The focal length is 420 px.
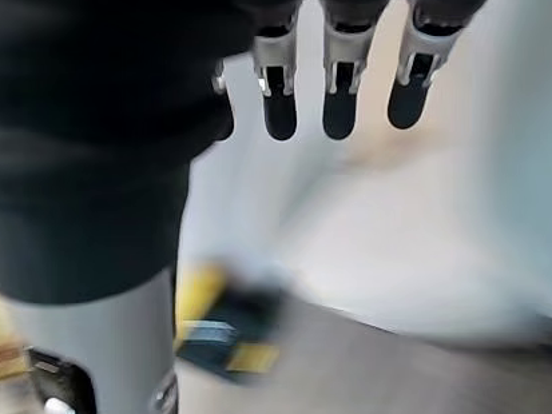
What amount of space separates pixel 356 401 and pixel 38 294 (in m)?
1.022

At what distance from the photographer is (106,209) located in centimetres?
6.2

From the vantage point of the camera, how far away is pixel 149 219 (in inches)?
2.68

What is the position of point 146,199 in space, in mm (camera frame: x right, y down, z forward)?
(-20, -1, 66)

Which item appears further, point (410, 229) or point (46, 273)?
point (410, 229)

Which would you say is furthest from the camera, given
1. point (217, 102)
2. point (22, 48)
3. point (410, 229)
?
point (410, 229)

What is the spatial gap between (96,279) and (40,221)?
0.042 ft

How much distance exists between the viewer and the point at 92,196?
5.9cm

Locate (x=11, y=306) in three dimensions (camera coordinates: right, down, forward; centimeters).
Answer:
(-4.4, 1.6, 6.8)

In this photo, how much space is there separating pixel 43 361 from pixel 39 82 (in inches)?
1.96

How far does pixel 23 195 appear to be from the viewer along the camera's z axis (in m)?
0.057

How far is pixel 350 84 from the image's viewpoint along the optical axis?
0.502ft

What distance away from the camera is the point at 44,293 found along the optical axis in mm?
66

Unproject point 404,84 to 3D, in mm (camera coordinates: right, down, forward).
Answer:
(45, -43, 153)

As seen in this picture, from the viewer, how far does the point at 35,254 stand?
6.3 centimetres

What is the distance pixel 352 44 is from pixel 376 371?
0.964 metres

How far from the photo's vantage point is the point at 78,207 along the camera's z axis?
60mm

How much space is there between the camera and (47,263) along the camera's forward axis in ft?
0.208

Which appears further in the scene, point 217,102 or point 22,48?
point 217,102

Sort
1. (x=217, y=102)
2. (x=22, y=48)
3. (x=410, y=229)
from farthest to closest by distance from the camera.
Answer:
(x=410, y=229), (x=217, y=102), (x=22, y=48)

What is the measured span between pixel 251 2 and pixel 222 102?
0.017m

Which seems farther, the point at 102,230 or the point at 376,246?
the point at 376,246
